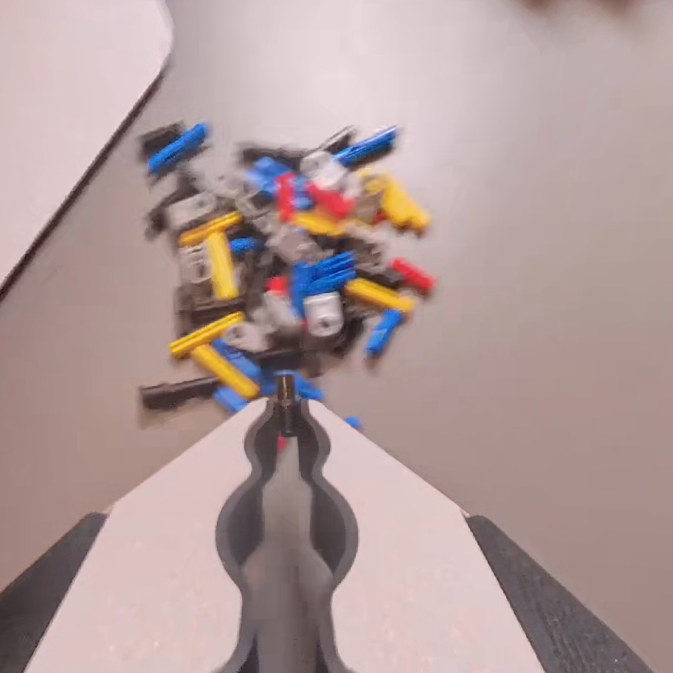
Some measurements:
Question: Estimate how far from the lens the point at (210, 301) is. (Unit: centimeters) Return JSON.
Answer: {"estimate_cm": 19.2}

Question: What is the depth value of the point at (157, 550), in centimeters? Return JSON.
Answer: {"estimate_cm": 8.2}

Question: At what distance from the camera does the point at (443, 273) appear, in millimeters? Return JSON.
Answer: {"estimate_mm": 200}

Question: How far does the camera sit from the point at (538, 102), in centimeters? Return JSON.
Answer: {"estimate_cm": 22.4}

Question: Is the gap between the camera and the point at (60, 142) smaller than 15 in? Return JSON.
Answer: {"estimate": true}

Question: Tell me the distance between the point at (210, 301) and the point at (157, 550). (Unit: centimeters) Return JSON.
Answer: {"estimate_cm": 11.8}

